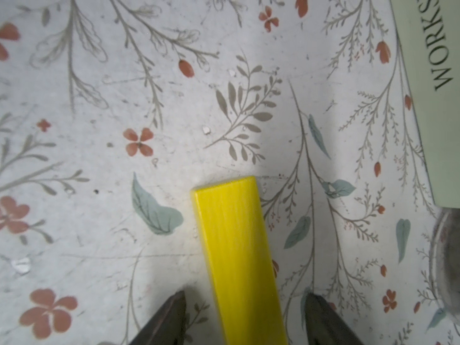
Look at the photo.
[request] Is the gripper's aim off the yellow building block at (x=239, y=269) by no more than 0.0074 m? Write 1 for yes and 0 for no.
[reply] 0
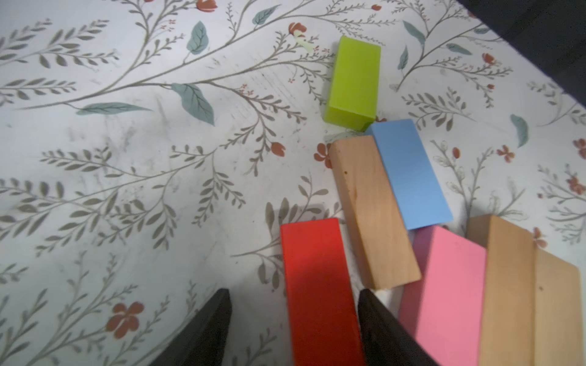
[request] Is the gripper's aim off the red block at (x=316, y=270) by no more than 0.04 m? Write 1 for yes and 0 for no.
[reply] 1
